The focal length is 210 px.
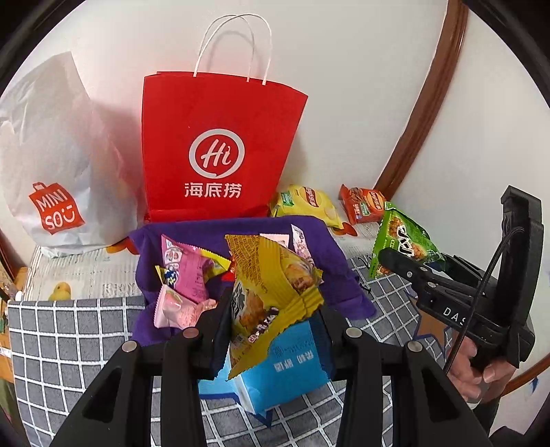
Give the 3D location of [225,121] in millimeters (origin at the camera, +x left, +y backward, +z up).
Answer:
(62, -255, 161)

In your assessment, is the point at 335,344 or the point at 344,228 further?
the point at 344,228

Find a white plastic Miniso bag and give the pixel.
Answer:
(52, 172)

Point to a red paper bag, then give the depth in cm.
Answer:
(216, 148), 28.2 cm

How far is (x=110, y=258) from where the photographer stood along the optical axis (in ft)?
0.922

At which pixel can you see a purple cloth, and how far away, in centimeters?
(329, 248), 39.6 centimeters

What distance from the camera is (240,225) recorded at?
383 mm

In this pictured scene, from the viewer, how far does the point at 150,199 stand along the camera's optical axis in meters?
0.305

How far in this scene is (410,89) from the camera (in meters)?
0.399

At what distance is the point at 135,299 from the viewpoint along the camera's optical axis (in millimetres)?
248

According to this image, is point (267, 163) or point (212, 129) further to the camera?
point (267, 163)

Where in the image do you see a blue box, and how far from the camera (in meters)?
[282, 374], 0.193 meters

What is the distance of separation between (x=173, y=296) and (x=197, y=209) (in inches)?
6.88

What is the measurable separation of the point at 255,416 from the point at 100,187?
36.4 cm

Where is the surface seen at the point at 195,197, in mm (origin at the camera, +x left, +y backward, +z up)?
(127, -334, 69)

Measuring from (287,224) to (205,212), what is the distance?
0.160 meters

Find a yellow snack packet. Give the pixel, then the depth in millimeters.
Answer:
[271,285], 82 millimeters

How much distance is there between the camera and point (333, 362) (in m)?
0.065

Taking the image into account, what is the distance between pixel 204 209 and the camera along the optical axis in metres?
0.356

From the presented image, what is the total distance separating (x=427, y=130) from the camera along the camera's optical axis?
0.463 metres

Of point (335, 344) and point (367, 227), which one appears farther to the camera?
point (367, 227)

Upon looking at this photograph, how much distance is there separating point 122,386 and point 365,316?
377mm

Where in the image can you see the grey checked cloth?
(68, 330)
